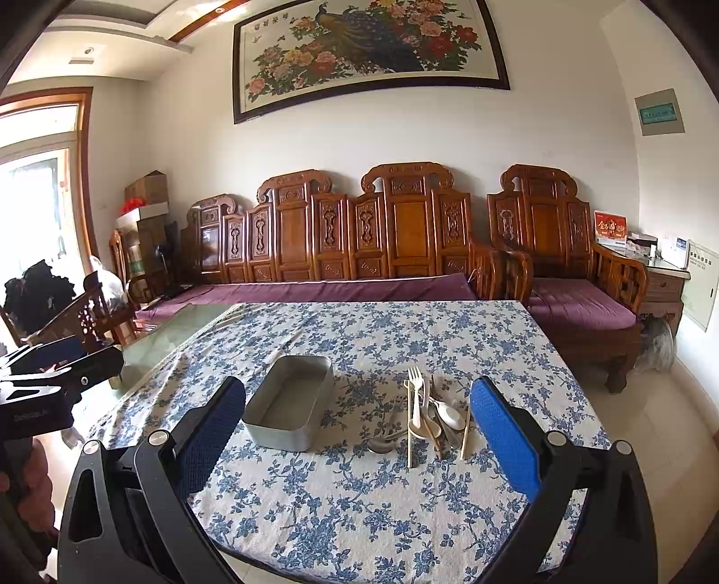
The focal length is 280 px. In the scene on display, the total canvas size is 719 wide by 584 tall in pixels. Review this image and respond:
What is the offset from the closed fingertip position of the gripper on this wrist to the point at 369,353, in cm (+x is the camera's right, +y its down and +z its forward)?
(2.6, 8.3, 52.4)

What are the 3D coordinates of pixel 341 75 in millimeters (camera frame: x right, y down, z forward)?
(-101, -1390, 1265)

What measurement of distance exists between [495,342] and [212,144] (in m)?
2.162

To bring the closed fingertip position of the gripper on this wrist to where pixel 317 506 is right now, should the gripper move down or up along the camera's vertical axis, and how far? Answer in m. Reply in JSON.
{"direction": "down", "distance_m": 0.237}

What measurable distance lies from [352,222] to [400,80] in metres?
0.942

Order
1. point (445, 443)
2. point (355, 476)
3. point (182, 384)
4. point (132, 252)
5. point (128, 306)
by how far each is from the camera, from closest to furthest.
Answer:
point (355, 476), point (445, 443), point (182, 384), point (128, 306), point (132, 252)

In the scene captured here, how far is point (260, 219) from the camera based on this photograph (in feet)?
5.519

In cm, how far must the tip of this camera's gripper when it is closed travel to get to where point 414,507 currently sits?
28.5

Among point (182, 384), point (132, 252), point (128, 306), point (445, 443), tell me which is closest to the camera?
point (445, 443)

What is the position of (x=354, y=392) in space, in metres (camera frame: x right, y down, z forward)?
(-0.007, 0.175, 0.525)

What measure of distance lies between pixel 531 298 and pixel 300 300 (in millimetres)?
1064

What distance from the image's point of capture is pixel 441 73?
1.141m

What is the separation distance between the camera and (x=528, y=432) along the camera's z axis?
72mm

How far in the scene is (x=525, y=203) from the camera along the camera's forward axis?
4.207ft

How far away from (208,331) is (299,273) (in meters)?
0.886

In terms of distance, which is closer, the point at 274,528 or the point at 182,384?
the point at 274,528

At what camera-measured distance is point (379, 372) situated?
1.903ft

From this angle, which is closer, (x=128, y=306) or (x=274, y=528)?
(x=274, y=528)

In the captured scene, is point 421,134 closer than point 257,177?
Yes

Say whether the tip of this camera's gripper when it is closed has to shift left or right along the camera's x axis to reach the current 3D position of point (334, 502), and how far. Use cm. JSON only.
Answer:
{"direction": "left", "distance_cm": 3.3}

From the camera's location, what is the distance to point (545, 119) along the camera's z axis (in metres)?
1.094

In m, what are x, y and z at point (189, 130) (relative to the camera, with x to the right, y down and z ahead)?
(-1.352, -1.388, 1.600)

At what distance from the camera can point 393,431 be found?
420 millimetres

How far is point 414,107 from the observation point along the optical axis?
1.288m

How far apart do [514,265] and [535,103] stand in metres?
1.131

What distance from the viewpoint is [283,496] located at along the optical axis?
31.2 cm

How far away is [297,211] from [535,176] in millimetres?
1454
